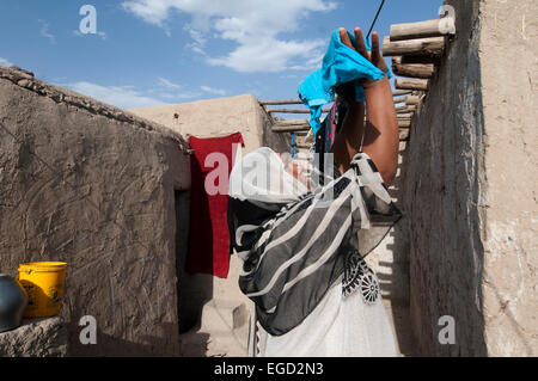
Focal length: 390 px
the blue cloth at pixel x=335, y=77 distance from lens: 1.4 metres
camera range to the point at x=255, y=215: 1.4 metres
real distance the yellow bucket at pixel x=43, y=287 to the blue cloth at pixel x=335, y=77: 1.5 metres
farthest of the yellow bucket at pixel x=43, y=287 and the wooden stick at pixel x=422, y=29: the wooden stick
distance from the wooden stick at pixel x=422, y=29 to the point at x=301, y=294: 1.5 metres
